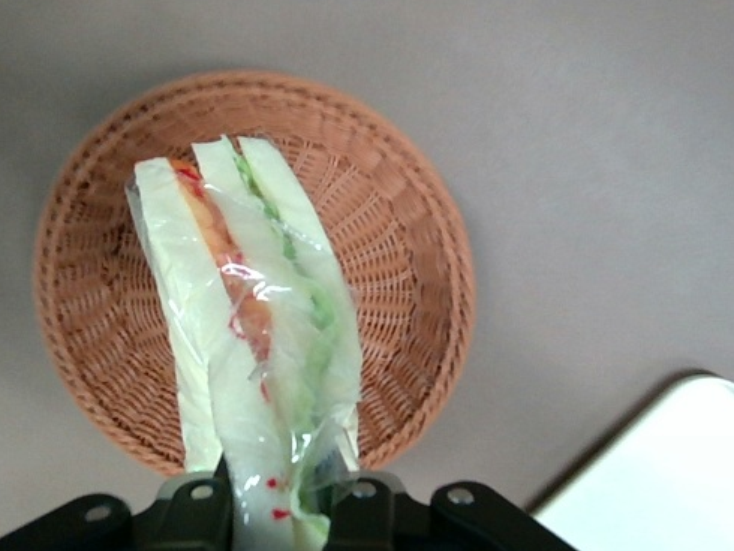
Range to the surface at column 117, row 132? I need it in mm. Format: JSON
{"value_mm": 357}
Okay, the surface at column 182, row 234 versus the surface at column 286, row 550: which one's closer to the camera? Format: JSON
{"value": "surface at column 286, row 550"}
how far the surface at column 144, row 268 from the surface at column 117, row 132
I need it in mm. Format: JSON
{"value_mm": 103}
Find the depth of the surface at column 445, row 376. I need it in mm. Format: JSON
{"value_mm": 391}
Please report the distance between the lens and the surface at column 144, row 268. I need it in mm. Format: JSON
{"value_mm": 416}
